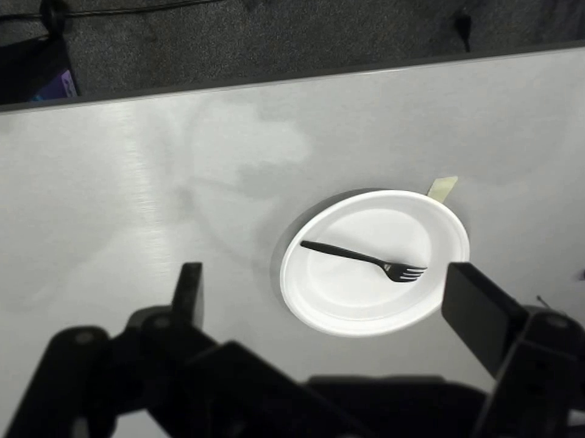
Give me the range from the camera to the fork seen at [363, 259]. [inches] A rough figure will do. 21 in
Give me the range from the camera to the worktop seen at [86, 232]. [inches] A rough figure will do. 21 in
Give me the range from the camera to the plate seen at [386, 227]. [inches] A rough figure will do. 21 in
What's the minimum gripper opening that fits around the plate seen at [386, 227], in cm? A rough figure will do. 22 cm
